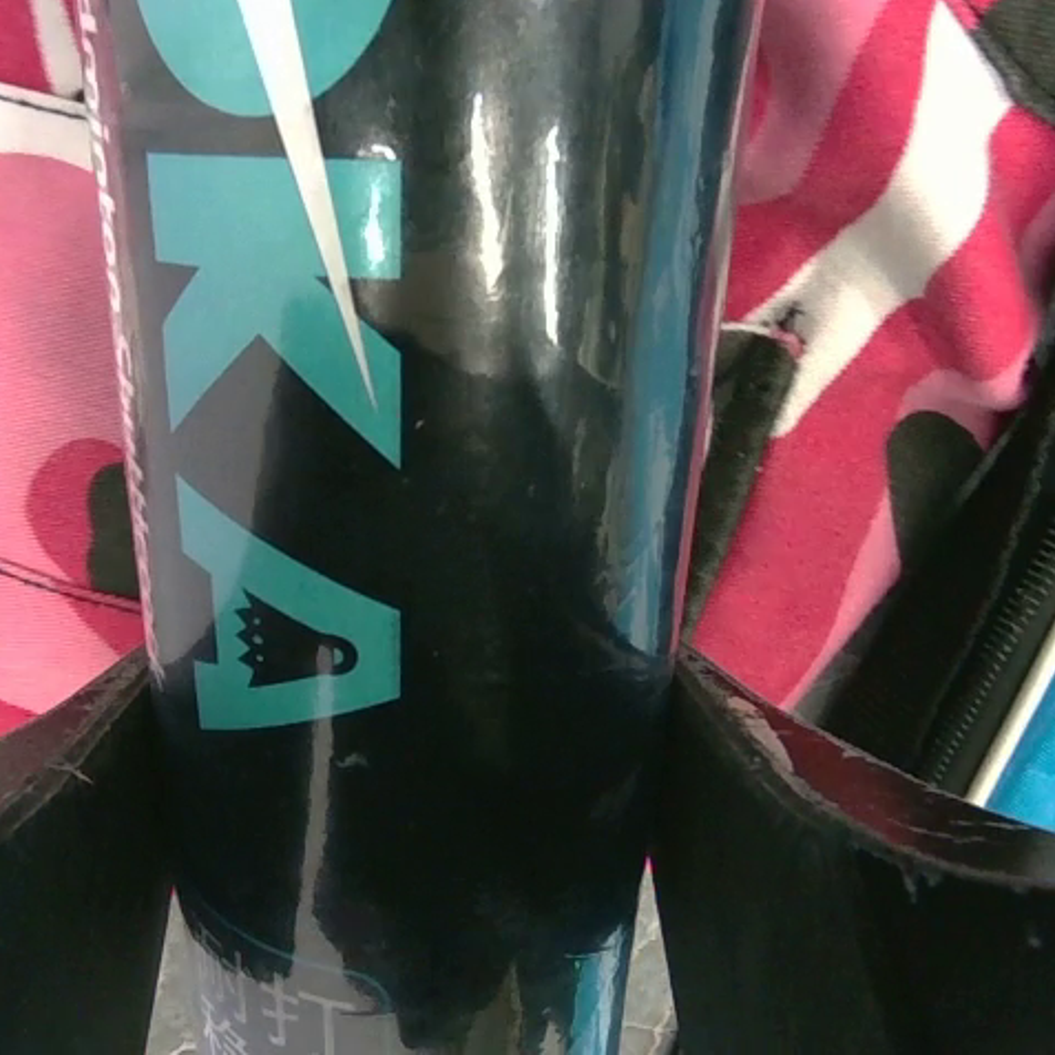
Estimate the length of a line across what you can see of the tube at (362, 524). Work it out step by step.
Real span ≈ 5.8 cm
Endpoints: (136, 524), (688, 524)
Apparent span = 688 - 136 = 552 px
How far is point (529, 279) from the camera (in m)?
0.080
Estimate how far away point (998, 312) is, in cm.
12.3
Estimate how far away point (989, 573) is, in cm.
14.0
